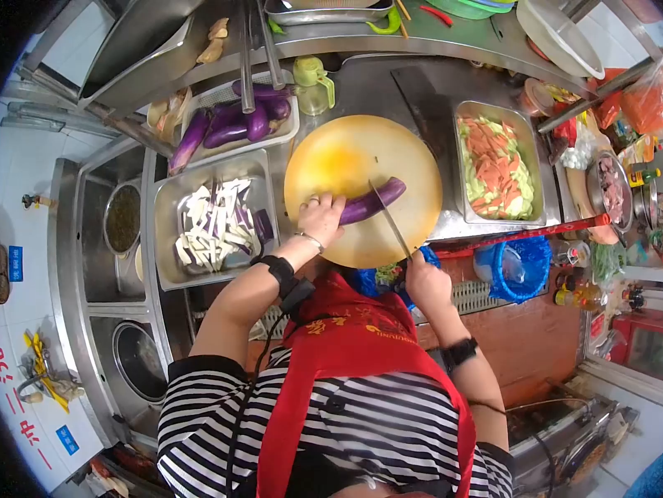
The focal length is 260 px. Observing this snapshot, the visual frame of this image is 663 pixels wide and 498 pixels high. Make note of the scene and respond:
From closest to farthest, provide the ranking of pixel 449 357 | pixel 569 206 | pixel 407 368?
pixel 407 368
pixel 449 357
pixel 569 206

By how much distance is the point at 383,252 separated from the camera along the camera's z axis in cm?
55.4

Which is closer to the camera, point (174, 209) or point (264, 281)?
point (264, 281)

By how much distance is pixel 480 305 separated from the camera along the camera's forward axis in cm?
137.8

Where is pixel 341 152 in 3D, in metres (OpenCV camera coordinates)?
(0.022, -0.227, 0.568)

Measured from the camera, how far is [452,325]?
0.369 m

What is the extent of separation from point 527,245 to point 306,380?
1.379m

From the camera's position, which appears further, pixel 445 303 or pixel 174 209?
pixel 174 209

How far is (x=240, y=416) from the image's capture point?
0.182 metres

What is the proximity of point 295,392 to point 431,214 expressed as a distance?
1.597 ft

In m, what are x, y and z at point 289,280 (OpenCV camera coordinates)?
(-0.072, 0.052, 0.423)

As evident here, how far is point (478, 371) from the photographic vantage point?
0.327 meters

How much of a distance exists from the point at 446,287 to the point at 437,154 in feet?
1.132

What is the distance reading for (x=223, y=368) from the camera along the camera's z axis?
0.255 m

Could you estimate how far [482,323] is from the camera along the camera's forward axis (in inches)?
55.12

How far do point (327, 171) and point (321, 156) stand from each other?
4.1 cm

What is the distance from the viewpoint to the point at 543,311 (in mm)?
1318

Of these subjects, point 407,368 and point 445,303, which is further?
point 445,303

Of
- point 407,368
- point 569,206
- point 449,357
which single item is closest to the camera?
point 407,368

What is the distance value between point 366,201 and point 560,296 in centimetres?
172.2

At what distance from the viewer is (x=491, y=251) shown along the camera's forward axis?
1.092m

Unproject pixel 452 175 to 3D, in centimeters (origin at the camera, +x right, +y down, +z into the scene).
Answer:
(29.5, -18.4, 56.1)

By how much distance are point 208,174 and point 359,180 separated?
14.60 inches
